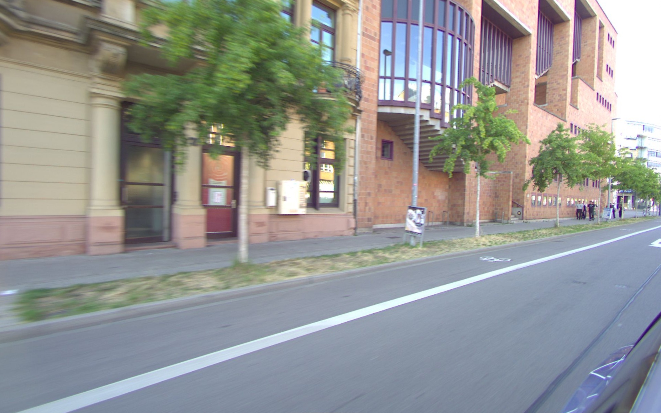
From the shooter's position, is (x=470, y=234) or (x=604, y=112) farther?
(x=604, y=112)

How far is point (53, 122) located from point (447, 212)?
17.6 m

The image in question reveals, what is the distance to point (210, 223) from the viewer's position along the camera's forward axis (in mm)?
9862

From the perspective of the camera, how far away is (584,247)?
12.3 meters

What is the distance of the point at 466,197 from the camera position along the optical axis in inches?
741

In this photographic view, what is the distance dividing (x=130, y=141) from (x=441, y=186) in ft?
50.1

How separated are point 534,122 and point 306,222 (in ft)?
69.9

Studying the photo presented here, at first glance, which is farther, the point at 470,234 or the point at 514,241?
the point at 470,234

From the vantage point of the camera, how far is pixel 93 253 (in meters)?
7.37

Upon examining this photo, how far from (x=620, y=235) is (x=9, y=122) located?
22.9m

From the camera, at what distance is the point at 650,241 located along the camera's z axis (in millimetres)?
14403

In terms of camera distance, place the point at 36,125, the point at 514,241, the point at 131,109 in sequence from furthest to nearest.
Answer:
the point at 514,241, the point at 36,125, the point at 131,109

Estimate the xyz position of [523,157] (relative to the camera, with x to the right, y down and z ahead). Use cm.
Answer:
(1368, -335, 2437)

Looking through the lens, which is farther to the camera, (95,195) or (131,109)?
(95,195)

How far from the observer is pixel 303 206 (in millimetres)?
10983

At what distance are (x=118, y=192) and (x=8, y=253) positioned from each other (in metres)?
2.33

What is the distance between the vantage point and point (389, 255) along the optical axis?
9153 mm

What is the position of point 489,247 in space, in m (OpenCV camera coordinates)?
(5.37, 1.32, 11.63)

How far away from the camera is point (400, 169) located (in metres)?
16.6

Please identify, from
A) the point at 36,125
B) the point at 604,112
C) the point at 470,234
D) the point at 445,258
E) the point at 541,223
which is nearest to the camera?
the point at 36,125

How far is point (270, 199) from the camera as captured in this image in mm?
10318

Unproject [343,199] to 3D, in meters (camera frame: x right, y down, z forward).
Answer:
(0.47, -0.26, 12.76)

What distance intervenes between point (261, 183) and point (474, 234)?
9087 millimetres
